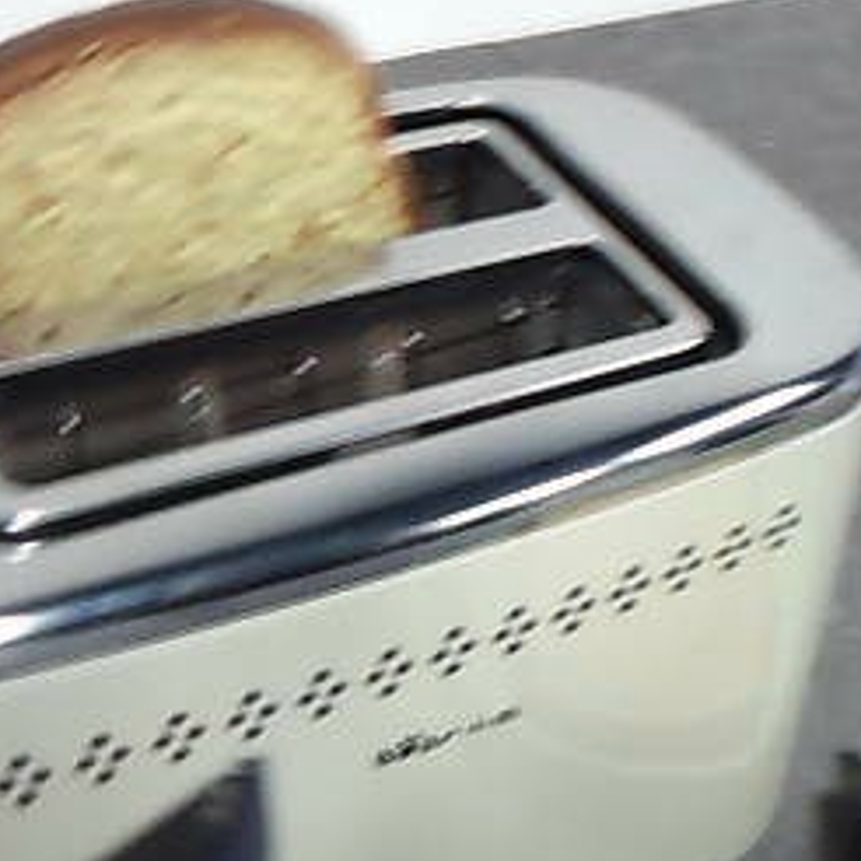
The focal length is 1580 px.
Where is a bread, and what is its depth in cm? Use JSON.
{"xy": [152, 162], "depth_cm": 32.4}
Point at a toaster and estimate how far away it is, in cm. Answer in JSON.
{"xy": [456, 540], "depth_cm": 28.3}
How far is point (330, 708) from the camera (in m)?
0.297
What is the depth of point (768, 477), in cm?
31.8
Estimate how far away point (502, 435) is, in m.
0.297
